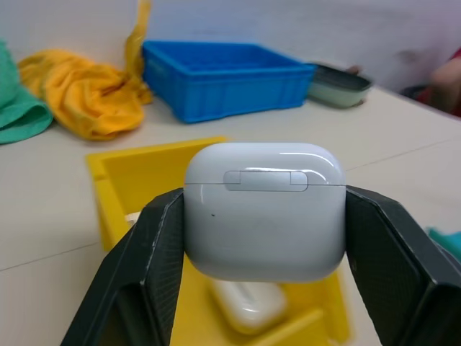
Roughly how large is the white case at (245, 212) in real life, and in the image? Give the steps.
Physical size: about 5.0 cm
Edges: (184, 212), (344, 212)
Size in pixels = 344 - 184 = 160 px
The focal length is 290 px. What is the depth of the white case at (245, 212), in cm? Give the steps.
Distance = focal length * physical size / size in pixels = 290 * 5.0 / 160 = 9.1 cm
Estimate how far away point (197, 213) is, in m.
0.09
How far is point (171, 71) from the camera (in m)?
0.47
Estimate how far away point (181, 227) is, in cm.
9.1
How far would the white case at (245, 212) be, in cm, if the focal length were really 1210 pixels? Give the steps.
Distance = focal length * physical size / size in pixels = 1210 * 5.0 / 160 = 37.8 cm
